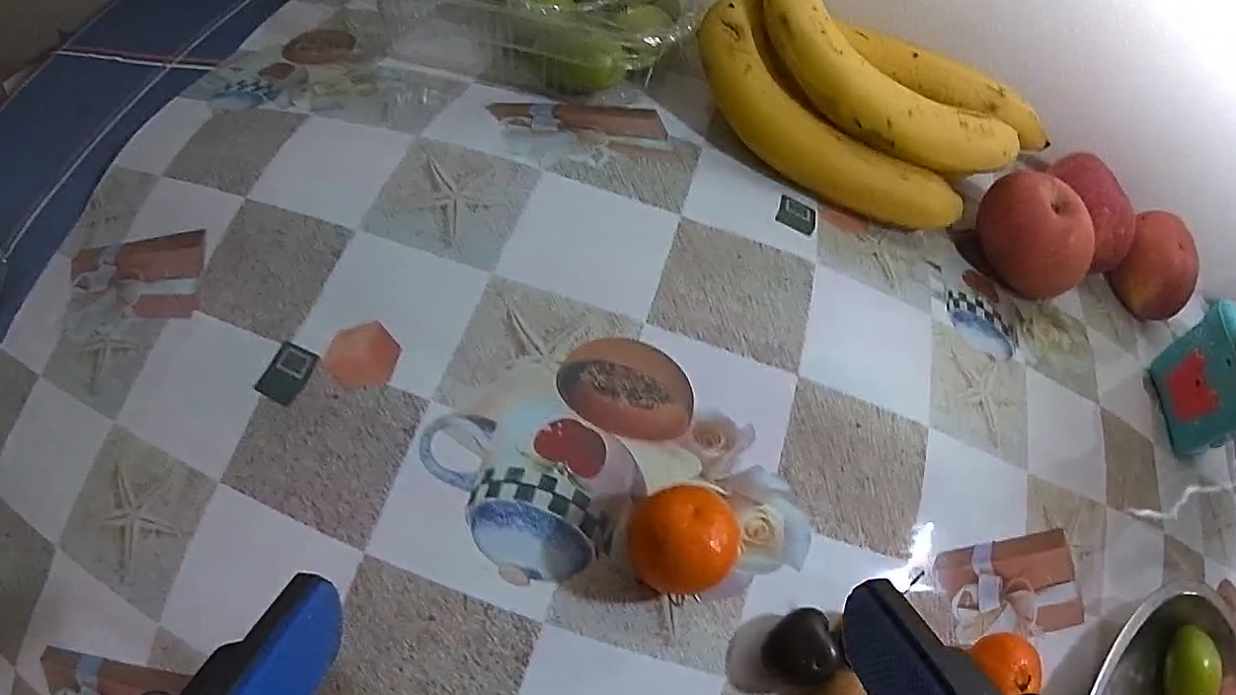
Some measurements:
[request] is the tangerine @ <683, 532> thinner than 6.5 cm across
(yes/no)
[reply] Yes.
